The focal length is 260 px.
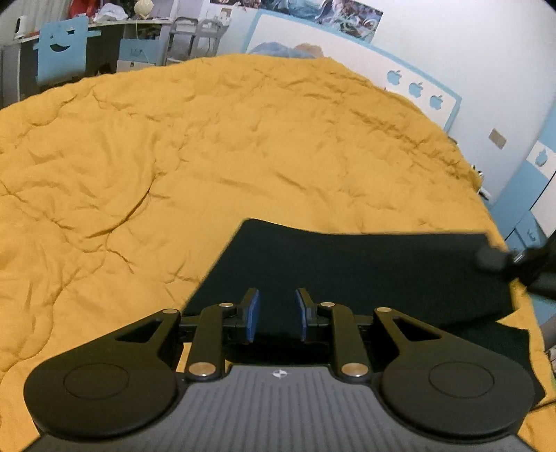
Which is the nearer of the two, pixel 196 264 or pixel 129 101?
pixel 196 264

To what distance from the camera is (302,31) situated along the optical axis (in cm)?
139.6

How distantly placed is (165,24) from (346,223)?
184.3 centimetres

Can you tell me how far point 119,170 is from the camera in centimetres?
34.4

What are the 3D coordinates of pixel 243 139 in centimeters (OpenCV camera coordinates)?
(-7.6, -20.2, 54.2)

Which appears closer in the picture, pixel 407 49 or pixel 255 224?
pixel 255 224

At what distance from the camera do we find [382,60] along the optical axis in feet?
4.507

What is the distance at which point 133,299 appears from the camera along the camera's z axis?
0.217 m

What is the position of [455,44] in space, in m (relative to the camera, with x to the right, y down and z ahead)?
(1.252, -1.311, 1.114)

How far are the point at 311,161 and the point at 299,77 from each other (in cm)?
76.1

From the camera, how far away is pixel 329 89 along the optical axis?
1.120 meters

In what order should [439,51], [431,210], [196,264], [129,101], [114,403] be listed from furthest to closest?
1. [439,51]
2. [431,210]
3. [129,101]
4. [196,264]
5. [114,403]

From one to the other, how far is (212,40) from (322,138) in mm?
1412

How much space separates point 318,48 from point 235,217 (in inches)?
66.03

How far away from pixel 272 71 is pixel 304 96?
7.97 inches

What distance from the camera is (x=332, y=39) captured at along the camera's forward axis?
54.48 inches

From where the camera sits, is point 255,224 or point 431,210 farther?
point 431,210

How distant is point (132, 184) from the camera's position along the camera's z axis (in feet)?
1.093

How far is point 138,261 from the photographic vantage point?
0.253 metres

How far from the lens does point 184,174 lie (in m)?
0.393

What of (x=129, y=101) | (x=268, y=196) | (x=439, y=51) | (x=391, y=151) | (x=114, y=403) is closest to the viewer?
(x=114, y=403)

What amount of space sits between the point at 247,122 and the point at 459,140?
1789 mm

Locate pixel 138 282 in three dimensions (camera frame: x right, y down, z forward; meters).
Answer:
(-0.143, 0.053, 0.234)
